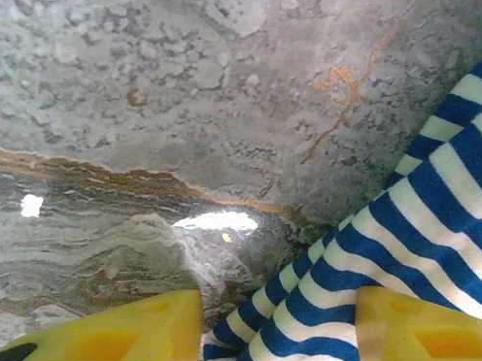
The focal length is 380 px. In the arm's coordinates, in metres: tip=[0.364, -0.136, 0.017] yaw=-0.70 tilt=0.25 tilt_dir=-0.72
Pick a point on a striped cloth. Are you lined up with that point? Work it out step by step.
Striped cloth: at (471, 229)
Going straight down, the gripper lands at: (277, 307)
Offset right in the picture ~ 0.035 m
Offset up in the picture ~ 0.028 m
Picture right, in the arm's axes = (cos(yaw), sin(yaw)) = (cos(-0.70), sin(-0.70)) = (0.765, -0.644)
Picture up, in the arm's axes = (-sin(yaw), cos(yaw)) = (0.644, 0.765)
Move = offset right * picture right + offset up * picture up = 0.035 * (0.765, -0.644) + 0.028 * (0.644, 0.765) = (0.045, -0.001) m
Goal = tip + move = (0.364, -0.136) + (0.045, -0.001) = (0.409, -0.137) m
Distance to move = sqrt(0.045**2 + (-0.001)**2) = 0.045 m
Lined up (within 0.02 m)? 0.045 >= 0.02, so no
